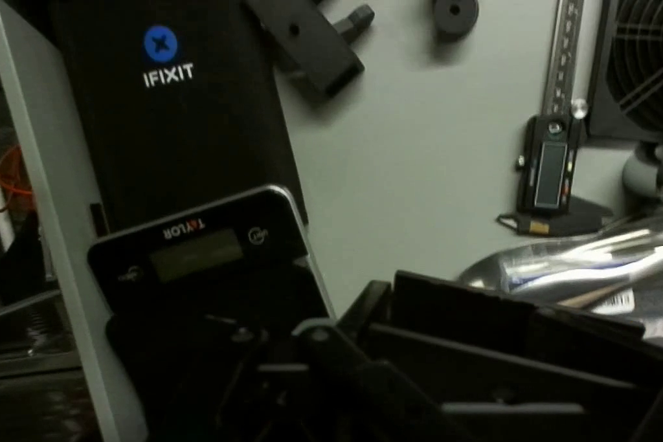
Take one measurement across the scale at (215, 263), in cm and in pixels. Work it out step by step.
True span ≈ 14.6 cm
Opposite edges: (112, 311), (310, 248)
Span in pixels = √((310 − 112)² + (311 − 248)²) = 208 px
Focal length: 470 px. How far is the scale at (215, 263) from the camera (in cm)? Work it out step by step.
Distance = focal length × true span ÷ span in pixels = 470 × 14.6 ÷ 208 = 33.0 cm
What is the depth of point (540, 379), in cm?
11.4
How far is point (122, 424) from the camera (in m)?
0.338
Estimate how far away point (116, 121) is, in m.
0.313
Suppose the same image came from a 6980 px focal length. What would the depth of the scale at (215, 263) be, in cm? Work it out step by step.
Distance = focal length × true span ÷ span in pixels = 6980 × 14.6 ÷ 208 = 489.9 cm
